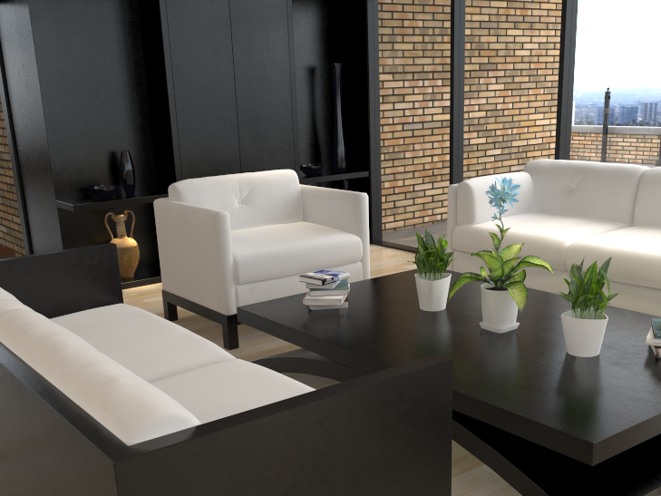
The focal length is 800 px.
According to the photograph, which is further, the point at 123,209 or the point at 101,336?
the point at 123,209

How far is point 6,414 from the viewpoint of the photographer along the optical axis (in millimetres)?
1951

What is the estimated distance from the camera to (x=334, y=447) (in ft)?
5.35

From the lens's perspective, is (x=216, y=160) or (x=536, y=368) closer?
(x=536, y=368)

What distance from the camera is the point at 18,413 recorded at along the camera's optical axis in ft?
6.05

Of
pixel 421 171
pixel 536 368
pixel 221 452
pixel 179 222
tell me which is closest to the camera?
pixel 221 452

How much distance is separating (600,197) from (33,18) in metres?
3.85

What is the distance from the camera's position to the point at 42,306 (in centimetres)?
323

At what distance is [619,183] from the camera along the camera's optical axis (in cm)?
466

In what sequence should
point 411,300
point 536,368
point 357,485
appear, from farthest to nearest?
1. point 411,300
2. point 536,368
3. point 357,485

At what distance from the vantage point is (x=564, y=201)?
498cm

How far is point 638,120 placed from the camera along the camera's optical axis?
16.2ft

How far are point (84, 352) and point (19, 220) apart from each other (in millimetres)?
5109

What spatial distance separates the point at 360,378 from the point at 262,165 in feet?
15.7

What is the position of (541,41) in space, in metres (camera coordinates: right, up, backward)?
(1.39, 1.35, -5.44)

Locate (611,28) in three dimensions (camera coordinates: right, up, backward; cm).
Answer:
(170, 132, -501)

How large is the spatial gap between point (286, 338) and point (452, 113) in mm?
3150

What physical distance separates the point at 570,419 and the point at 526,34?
3.73m

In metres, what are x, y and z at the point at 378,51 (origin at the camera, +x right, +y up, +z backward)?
(0.39, 1.59, -6.77)

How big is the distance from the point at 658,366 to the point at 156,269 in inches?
166

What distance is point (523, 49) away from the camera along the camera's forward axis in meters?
5.57

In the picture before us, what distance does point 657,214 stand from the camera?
4459 millimetres

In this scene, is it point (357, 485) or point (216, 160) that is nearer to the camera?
point (357, 485)
